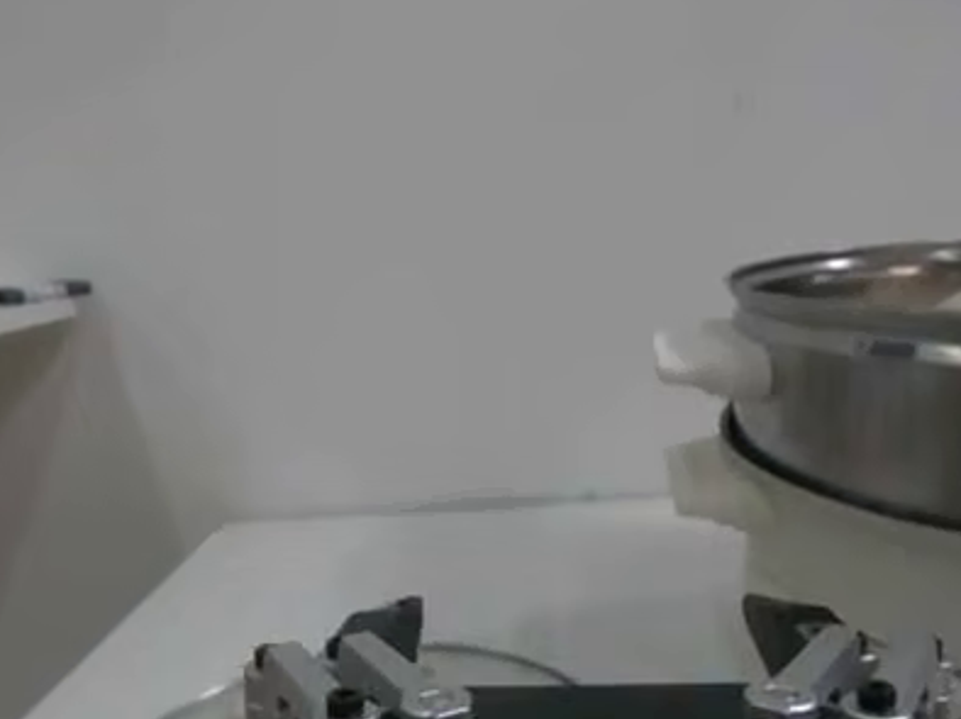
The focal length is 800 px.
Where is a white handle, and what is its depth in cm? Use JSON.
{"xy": [713, 359], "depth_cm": 33.5}
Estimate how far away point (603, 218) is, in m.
0.645
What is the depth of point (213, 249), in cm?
66.3
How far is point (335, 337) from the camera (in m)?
0.679
